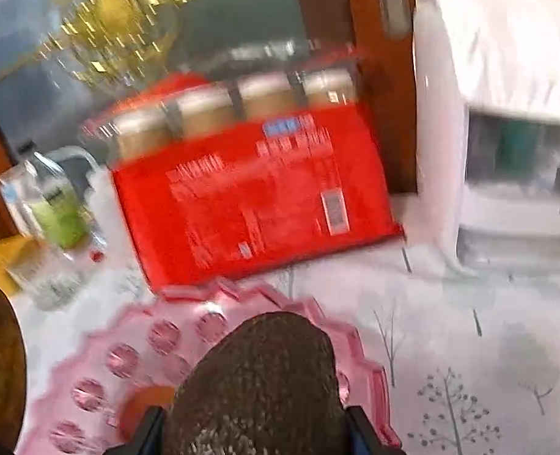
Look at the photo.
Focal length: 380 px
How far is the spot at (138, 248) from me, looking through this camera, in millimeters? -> About 382 mm.
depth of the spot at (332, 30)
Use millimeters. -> About 443 mm.
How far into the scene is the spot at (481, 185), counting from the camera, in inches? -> About 11.6 in.
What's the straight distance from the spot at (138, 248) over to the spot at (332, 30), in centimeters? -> About 36.5 cm.
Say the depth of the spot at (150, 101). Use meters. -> About 0.375 m.
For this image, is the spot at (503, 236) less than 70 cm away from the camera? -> Yep.
